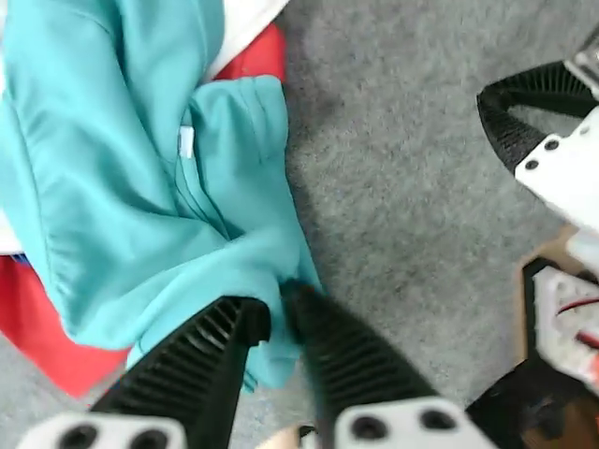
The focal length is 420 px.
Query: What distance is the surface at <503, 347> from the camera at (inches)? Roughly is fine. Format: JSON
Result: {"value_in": 10}
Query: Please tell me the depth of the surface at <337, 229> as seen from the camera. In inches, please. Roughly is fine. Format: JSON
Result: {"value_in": 10}
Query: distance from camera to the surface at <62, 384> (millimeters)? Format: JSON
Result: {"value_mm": 259}
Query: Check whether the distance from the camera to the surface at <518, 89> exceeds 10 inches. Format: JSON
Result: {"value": false}
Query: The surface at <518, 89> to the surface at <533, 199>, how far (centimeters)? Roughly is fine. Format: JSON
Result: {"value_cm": 7}
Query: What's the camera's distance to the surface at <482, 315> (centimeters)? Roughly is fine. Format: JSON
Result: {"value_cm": 26}
